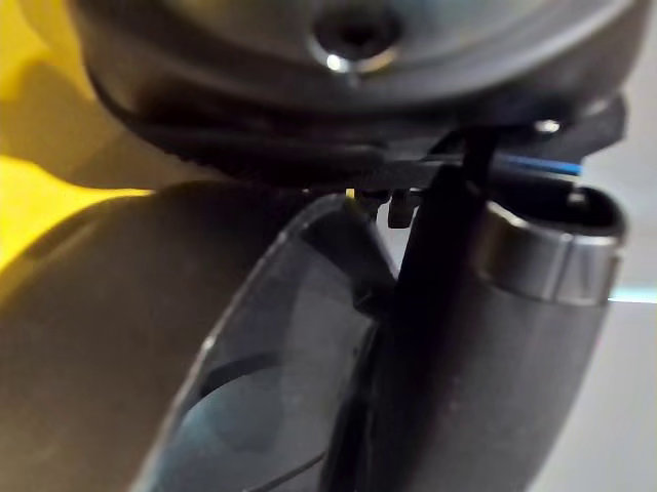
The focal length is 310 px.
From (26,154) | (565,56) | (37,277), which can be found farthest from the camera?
(26,154)

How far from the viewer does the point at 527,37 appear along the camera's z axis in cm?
4.2

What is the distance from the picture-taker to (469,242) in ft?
0.15

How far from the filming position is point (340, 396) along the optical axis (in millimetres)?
97

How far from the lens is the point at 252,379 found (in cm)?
9.4

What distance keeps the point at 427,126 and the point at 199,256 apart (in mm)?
49

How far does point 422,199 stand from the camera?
61mm

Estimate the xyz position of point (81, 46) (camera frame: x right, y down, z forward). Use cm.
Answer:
(-4.0, -3.3, 4.6)

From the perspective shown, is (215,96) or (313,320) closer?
(215,96)

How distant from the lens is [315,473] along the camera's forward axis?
0.11 m

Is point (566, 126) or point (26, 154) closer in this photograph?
point (566, 126)

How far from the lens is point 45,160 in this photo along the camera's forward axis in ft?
0.33

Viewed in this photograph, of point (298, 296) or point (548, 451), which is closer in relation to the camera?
point (548, 451)

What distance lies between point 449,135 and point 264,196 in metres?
0.04

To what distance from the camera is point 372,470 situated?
0.07 metres

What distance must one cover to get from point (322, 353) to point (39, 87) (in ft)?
0.35

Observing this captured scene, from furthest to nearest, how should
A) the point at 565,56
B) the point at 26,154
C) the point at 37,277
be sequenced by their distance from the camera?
1. the point at 26,154
2. the point at 37,277
3. the point at 565,56

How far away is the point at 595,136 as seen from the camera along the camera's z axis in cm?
5.1

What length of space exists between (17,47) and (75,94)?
0.01 metres

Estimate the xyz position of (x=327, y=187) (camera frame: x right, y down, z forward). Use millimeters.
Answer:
(-4, -19, 78)

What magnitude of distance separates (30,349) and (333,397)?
0.07 m

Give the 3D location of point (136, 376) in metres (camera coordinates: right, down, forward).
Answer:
(-0.031, 0.017, 0.047)

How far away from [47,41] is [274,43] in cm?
5.7
